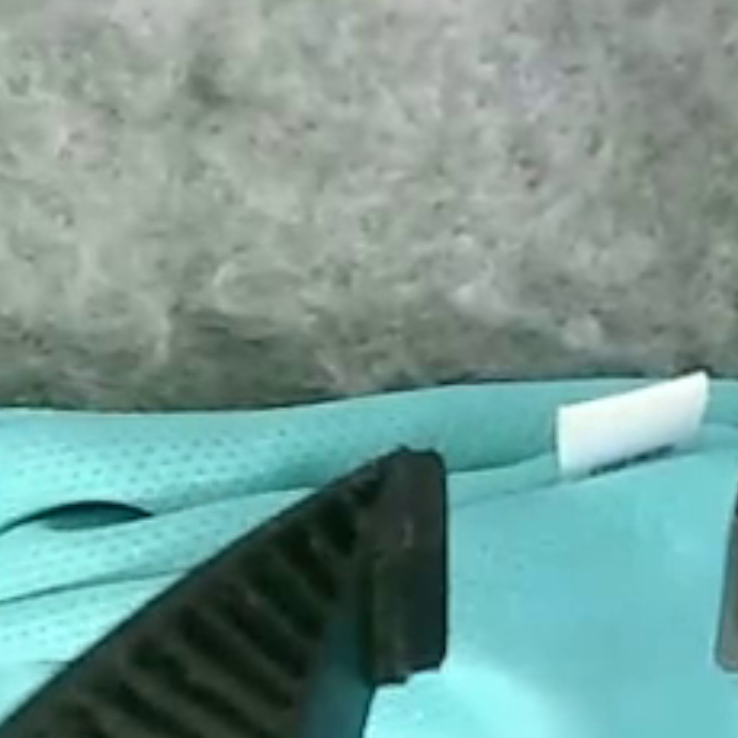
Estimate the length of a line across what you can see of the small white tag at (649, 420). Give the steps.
Physical size ≈ 1.7 cm
Endpoints: (556, 444), (708, 406)
Apparent size = √((708 − 556)² + (444 − 406)²) = 157 px
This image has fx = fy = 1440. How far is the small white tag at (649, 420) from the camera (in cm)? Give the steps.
Depth = focal length × physical size ÷ apparent size = 1440 × 1.7 ÷ 157 = 15.6 cm
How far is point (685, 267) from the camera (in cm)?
15.0
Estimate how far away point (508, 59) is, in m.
0.140
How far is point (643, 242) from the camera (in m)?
0.148
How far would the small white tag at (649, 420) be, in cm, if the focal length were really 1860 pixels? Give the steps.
Depth = focal length × physical size ÷ apparent size = 1860 × 1.7 ÷ 157 = 20.1 cm
